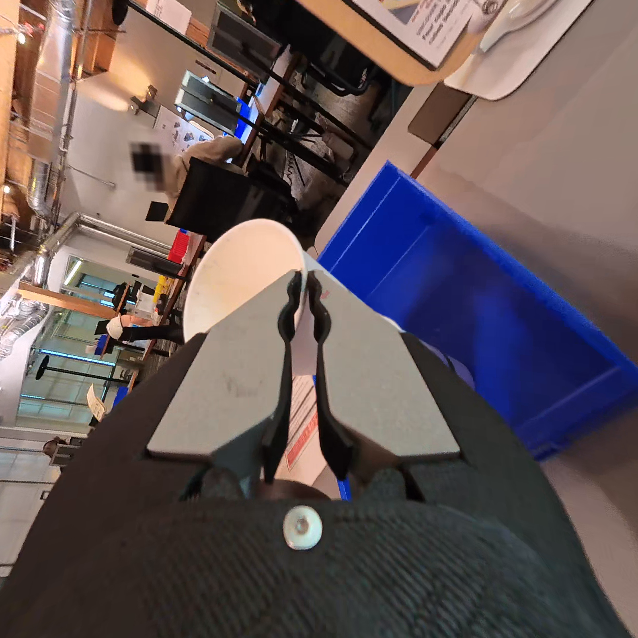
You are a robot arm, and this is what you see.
(1) Determine whether point 258,551 is located at a distance greater than 2 cm from the camera.
Solution: Yes.
(2) Determine whether the silver ventilation duct at 58,20 is located at a distance greater than 200 cm from the camera.
Solution: Yes.
(3) Determine whether the blue bin at 484,312 is located at a distance greater than 59 cm from the camera.
Solution: No.
(4) Determine whether point 259,276 is located at a distance greater than 30 cm from the camera.
Solution: No.
(5) Determine whether point 218,422 is located at a distance greater than 12 cm from the camera.
Solution: No.
(6) Determine whether point 628,392 is located at a distance greater than 30 cm from the camera.
Solution: No.
